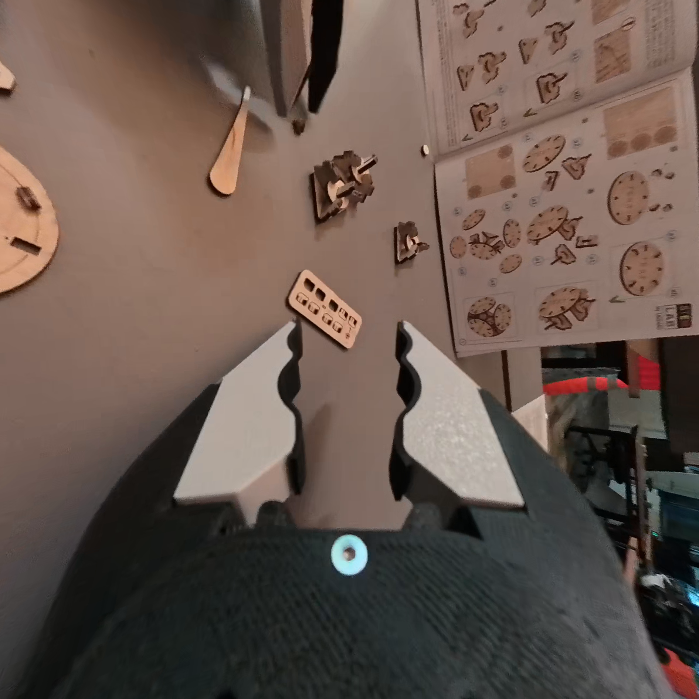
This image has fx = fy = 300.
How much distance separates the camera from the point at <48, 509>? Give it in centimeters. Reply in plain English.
Around 9.8 cm.

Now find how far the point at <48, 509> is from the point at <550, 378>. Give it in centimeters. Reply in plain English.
I get 225.3 cm.

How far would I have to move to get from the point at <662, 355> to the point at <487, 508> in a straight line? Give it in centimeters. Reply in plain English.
Just about 28.0 cm.

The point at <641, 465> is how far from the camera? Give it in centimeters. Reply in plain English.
297.6 cm, roughly.

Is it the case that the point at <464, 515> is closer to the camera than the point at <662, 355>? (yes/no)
yes

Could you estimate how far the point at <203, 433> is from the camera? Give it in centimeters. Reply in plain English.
Roughly 7.6 cm from the viewpoint.

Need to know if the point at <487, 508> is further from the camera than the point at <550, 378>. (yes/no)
no

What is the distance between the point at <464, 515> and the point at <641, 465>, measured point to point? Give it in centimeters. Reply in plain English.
About 425.9 cm, straight-line.

